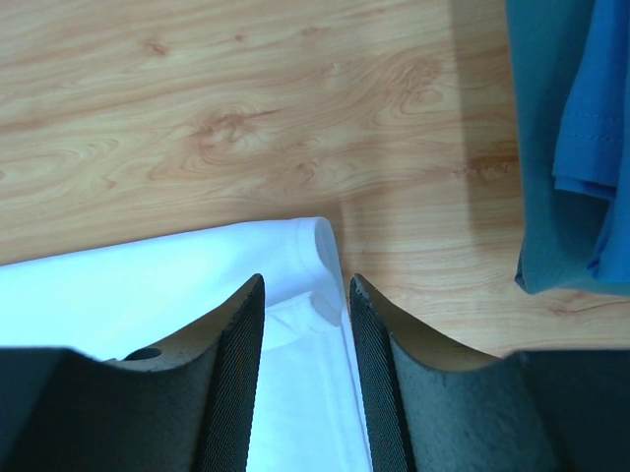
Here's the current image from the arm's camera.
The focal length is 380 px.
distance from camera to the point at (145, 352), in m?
0.077 m
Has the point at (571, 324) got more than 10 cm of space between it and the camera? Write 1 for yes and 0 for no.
1
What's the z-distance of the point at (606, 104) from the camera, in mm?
119 mm
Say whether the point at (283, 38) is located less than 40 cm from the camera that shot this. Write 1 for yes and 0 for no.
1
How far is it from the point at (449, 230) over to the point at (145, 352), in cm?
18.4 cm
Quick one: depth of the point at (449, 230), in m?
0.220 m
